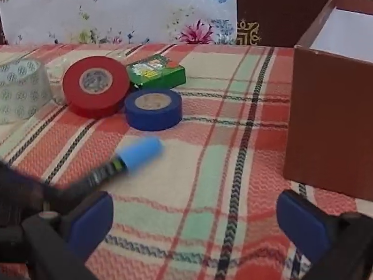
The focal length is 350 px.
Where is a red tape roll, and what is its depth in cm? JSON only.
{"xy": [95, 86], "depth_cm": 34.3}
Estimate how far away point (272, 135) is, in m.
0.301
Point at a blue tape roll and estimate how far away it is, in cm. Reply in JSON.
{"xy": [153, 108], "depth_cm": 31.9}
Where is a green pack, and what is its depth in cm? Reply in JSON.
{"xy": [156, 72], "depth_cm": 38.4}
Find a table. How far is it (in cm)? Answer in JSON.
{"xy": [228, 168], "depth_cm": 26.4}
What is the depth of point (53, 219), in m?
0.092
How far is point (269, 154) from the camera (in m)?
0.277
